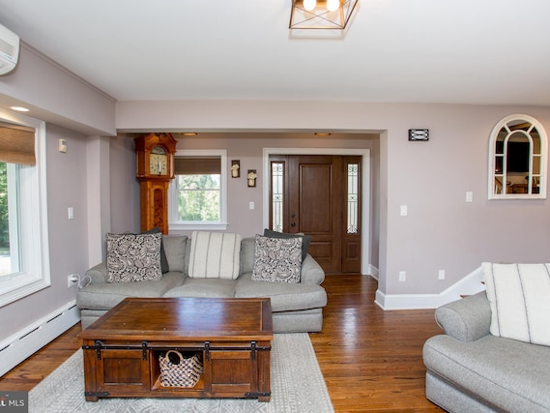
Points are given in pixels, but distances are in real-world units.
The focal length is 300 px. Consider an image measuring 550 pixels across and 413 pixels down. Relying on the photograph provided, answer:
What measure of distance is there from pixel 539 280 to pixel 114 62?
337 centimetres

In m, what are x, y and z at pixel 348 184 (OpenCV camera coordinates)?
(1.17, -0.36, 4.87)

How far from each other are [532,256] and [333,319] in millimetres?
2502

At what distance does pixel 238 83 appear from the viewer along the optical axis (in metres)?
2.83

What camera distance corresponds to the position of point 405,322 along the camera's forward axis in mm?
3173

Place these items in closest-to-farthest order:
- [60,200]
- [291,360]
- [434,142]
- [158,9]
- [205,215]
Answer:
[158,9] < [291,360] < [60,200] < [434,142] < [205,215]

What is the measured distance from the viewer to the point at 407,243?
3.52 m

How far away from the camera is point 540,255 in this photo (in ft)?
11.8

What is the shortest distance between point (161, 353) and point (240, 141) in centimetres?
325

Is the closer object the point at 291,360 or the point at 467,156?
the point at 291,360

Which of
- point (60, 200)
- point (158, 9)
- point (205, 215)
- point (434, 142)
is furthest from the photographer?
point (205, 215)

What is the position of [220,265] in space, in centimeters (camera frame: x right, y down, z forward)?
(-58, 63, 325)

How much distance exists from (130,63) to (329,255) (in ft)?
12.4

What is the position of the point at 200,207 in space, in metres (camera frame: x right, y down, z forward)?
(-1.16, 0.02, 4.71)

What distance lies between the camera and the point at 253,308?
2283 mm

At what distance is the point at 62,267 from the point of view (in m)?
2.89

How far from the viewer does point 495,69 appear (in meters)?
2.51

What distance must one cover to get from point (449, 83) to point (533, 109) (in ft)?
4.87

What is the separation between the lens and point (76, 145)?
313 cm

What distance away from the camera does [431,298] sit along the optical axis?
11.7 ft

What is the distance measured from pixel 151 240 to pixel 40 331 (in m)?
1.16

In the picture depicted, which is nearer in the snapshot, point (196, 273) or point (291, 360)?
point (291, 360)

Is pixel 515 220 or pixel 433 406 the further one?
pixel 515 220
